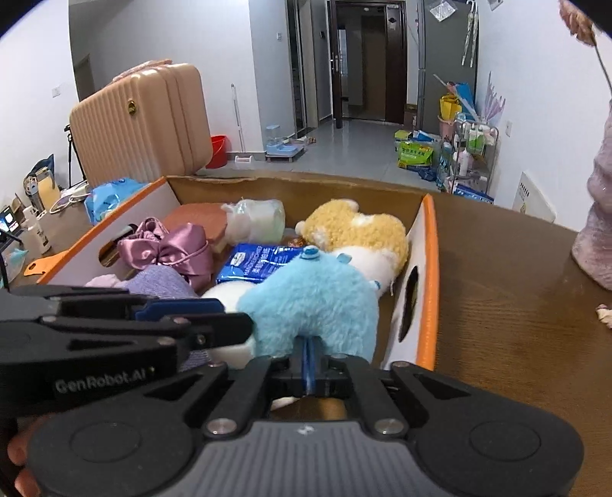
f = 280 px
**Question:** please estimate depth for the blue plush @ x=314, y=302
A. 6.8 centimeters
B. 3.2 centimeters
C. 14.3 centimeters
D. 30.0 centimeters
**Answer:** C.

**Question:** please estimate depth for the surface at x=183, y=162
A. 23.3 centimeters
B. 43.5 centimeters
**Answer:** B.

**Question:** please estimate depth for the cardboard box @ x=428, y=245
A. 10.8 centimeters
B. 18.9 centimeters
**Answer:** B.

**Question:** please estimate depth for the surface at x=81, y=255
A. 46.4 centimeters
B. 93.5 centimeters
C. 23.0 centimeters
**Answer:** C.

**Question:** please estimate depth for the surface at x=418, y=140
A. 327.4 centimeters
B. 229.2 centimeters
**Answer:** B.

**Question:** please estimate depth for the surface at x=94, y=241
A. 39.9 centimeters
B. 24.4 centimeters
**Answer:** B.

